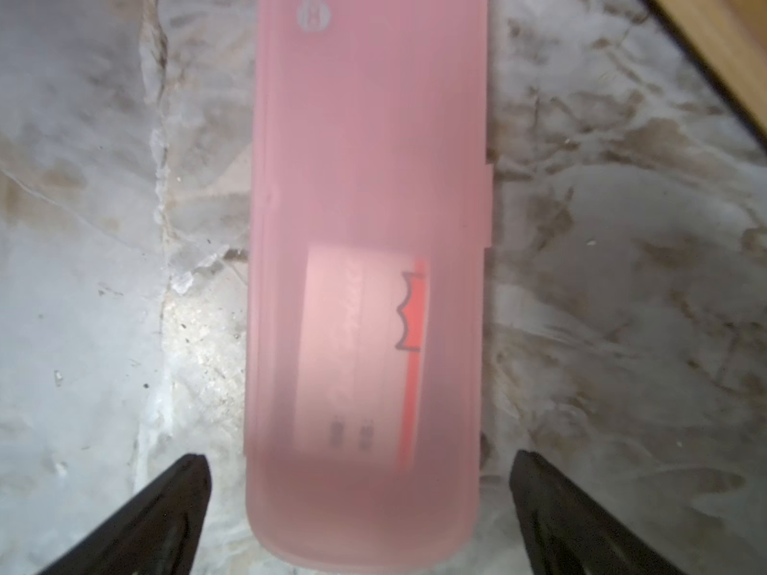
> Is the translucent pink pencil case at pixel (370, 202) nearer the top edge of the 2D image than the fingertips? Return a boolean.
true
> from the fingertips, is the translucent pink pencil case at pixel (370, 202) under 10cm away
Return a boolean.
true
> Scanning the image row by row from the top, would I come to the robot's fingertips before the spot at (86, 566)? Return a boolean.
true
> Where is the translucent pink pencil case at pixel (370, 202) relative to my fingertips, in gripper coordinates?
right by 0.2cm, up by 6.1cm, forward by 5.4cm
